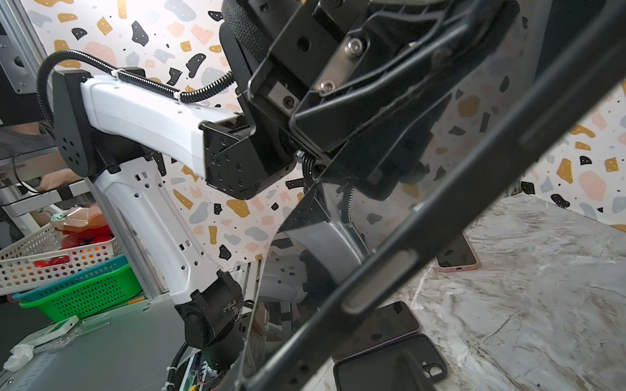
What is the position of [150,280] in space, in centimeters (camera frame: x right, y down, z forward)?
(-41.0, 20.3, 73.4)

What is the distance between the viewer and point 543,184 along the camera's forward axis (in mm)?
702

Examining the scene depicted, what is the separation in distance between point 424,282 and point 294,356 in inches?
21.03

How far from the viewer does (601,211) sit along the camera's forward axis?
0.571m

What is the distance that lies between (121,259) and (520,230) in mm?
945

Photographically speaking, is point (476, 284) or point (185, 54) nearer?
point (476, 284)

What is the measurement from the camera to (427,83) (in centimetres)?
8.0

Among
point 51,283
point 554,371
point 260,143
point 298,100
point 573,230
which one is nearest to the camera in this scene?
point 298,100

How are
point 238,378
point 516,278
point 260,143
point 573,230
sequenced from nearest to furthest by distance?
point 238,378, point 260,143, point 516,278, point 573,230

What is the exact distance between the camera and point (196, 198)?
0.729m

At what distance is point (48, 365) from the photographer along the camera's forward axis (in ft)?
1.993

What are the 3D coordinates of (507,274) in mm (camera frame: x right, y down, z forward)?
(352, 134, 494)

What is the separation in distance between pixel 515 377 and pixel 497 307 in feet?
0.382

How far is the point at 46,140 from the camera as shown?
0.731 metres

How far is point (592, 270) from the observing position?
0.451 meters

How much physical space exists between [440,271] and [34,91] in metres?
0.995

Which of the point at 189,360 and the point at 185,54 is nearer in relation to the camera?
the point at 189,360

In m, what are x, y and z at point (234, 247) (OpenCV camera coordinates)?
(-0.210, 0.132, 0.773)

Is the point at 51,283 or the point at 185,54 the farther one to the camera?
the point at 51,283

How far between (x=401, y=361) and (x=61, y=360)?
2.664ft

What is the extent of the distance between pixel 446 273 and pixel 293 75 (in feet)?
1.713

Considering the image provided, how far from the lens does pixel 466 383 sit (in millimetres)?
347

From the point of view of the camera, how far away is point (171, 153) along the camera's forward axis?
294 millimetres
